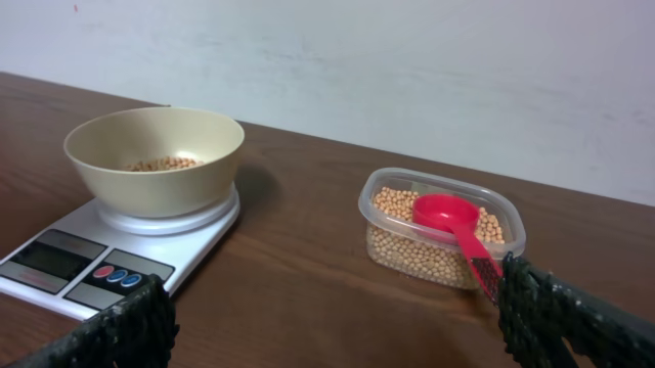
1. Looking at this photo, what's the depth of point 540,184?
57.3cm
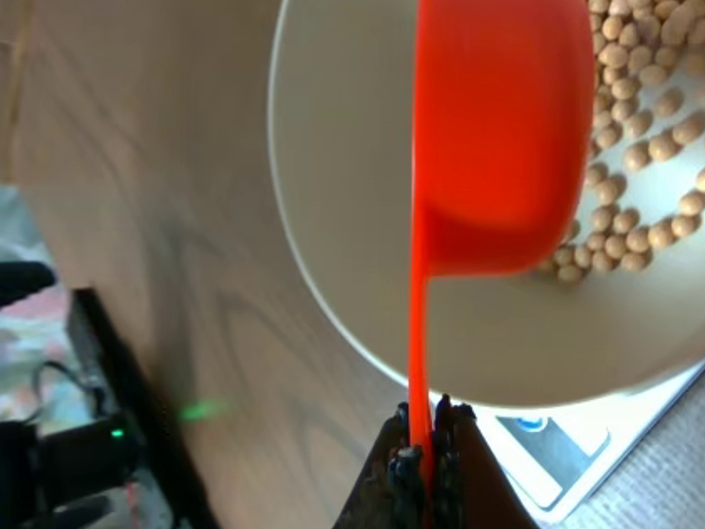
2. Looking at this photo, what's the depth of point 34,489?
45.7cm
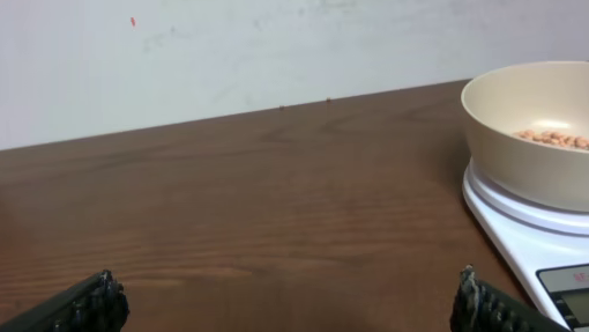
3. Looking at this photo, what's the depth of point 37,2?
51.5cm
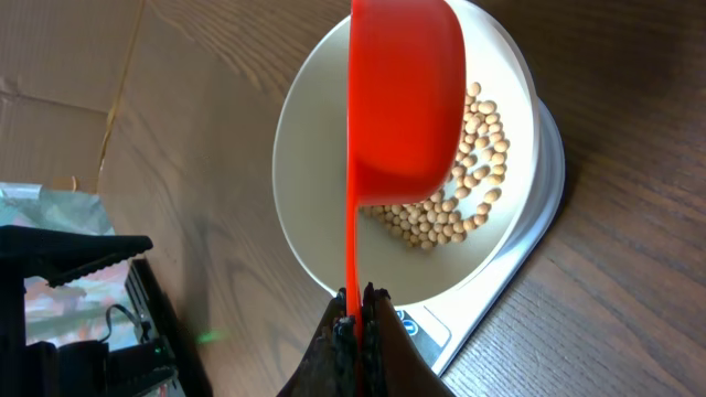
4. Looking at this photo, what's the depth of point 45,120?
74.3cm
